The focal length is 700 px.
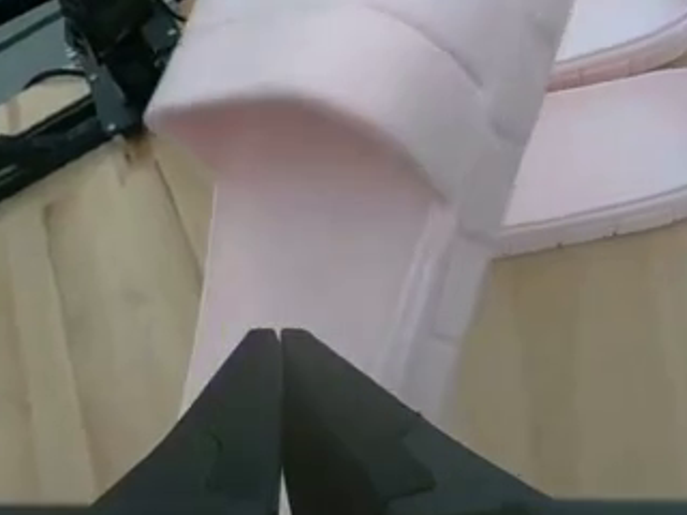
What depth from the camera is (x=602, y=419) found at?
1.041ft

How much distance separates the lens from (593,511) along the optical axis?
0.039m

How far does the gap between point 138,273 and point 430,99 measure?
507 millimetres

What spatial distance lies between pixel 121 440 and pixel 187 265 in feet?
0.537

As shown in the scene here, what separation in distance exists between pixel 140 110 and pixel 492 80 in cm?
62.1

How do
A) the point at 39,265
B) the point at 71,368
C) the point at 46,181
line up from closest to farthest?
the point at 71,368
the point at 39,265
the point at 46,181

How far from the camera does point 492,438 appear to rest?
1.061 feet

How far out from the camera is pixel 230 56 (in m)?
0.173

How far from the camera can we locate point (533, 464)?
1.027 feet

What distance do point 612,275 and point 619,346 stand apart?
3.6cm

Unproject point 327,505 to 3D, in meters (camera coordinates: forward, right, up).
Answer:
(0.079, -0.002, -0.027)

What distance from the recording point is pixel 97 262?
0.643 meters

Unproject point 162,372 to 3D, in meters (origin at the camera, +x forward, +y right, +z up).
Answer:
(0.557, -0.149, -0.094)

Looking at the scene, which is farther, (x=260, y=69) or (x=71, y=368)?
(x=71, y=368)

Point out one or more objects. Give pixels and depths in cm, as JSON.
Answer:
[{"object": "carried slide", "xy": [374, 121], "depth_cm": 15.7}]

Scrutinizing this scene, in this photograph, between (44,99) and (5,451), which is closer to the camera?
(5,451)

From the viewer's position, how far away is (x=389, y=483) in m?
0.064

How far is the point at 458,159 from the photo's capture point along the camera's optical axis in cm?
17.2
